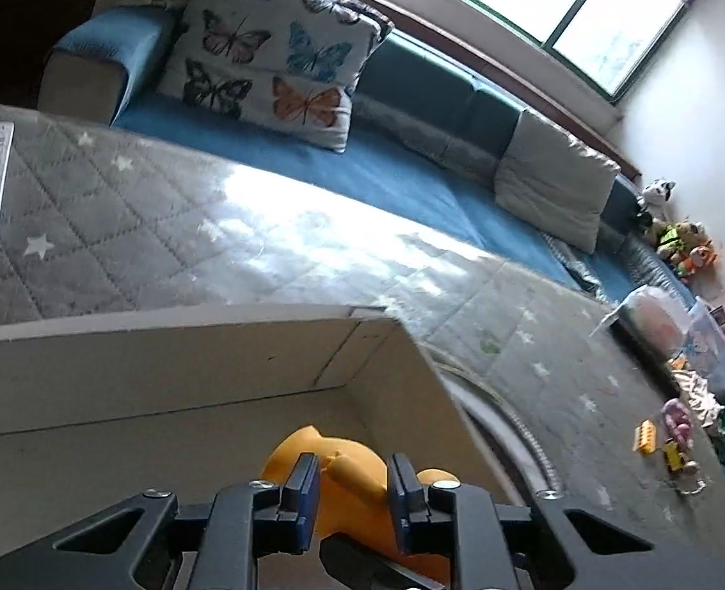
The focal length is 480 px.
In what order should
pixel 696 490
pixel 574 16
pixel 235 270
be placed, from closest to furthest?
pixel 235 270 → pixel 696 490 → pixel 574 16

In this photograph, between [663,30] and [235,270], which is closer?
[235,270]

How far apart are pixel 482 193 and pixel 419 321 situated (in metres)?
1.602

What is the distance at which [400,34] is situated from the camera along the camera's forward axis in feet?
5.762

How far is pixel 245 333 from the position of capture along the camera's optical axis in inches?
8.54

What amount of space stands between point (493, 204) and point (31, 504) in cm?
187.9

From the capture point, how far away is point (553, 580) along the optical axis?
0.070 metres

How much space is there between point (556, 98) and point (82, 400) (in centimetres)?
294.9

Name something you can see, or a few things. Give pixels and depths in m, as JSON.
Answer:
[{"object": "orange toy", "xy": [352, 476], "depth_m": 0.150}, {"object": "white box", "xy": [128, 374], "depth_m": 0.193}]

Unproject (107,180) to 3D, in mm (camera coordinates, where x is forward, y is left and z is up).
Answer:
(348, 210, 100)

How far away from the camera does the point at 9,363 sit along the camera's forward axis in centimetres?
14.9

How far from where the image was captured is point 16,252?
0.256m

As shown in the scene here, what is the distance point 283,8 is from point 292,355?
1.377m

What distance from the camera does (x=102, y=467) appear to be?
0.190m

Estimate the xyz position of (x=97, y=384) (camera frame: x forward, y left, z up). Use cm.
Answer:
(18.7, 11.9, -3.7)

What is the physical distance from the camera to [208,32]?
4.031ft

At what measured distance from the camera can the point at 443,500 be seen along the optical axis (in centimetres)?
10.3

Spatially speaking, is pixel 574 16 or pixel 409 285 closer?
pixel 409 285
